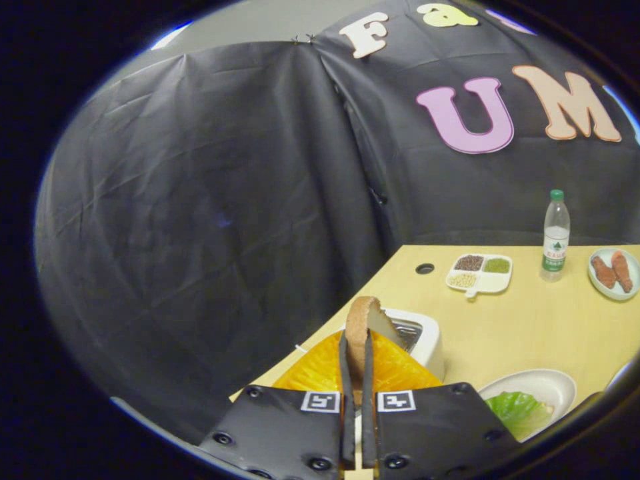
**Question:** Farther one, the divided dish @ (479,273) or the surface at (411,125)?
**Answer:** The surface at (411,125).

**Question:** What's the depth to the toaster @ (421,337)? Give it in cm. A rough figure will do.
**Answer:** 18 cm.

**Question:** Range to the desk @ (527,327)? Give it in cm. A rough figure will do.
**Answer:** 23 cm.

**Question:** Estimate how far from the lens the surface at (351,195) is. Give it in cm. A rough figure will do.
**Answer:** 83 cm.

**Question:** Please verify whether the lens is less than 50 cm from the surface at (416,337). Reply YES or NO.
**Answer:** YES.

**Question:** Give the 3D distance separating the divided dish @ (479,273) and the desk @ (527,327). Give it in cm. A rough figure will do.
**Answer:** 22 cm.

